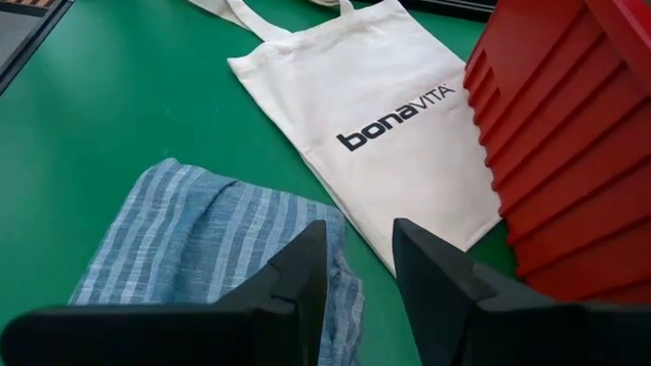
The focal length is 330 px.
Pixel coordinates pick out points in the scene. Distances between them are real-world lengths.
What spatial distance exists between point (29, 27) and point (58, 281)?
13.24 inches

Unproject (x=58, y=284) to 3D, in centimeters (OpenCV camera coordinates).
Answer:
(-21.3, 8.1, 26.1)

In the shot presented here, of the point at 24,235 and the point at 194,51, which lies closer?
the point at 24,235

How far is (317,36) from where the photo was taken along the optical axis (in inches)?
17.67

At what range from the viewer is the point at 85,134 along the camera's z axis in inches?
13.16

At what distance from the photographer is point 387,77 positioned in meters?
0.434

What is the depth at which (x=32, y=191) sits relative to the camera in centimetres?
29.7

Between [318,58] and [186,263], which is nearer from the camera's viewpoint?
[186,263]

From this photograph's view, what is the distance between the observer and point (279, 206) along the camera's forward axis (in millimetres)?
282

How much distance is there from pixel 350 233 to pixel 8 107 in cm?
37.3

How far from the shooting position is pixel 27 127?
32.9cm

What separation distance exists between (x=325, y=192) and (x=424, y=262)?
265mm

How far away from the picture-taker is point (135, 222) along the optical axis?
0.885 ft

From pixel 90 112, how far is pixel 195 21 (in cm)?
18.9

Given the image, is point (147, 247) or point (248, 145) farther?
point (248, 145)

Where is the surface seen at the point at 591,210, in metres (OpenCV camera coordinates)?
(0.193, 0.020, 0.238)

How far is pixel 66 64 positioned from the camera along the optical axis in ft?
1.240

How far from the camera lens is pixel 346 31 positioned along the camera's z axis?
0.464 metres

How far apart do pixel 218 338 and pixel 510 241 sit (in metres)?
0.354

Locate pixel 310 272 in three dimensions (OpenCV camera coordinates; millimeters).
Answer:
(-3, 20, 73)

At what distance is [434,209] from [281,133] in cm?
18.4
